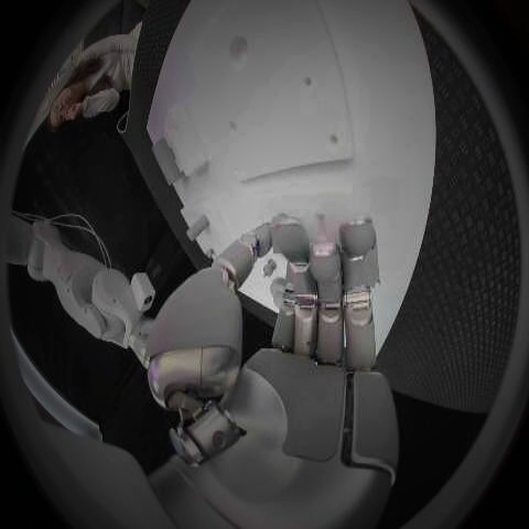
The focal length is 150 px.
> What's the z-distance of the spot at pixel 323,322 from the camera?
0.089 metres
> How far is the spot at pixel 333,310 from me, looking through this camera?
0.088 metres
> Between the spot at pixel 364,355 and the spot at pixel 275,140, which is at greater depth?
The spot at pixel 275,140
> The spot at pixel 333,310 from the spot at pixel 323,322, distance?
0.009 metres
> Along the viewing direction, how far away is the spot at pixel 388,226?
0.084 metres
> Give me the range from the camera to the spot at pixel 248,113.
0.090 metres
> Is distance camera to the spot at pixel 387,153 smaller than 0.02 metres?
Nope
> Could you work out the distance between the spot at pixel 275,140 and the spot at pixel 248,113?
0.028 metres
